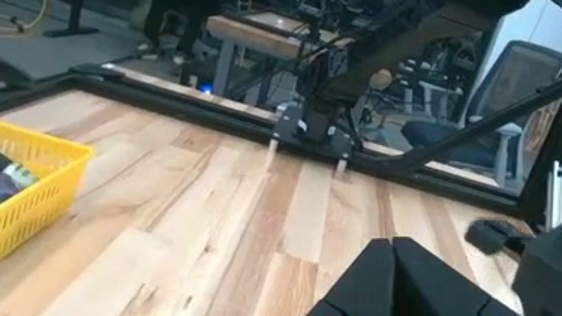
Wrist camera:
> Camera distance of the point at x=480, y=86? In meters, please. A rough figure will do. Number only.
2.57
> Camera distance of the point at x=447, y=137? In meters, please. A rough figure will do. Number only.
0.72
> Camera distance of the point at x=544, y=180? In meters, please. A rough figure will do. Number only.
0.69
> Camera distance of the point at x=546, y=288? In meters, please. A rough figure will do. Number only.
0.28
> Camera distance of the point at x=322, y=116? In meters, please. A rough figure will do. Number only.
0.73
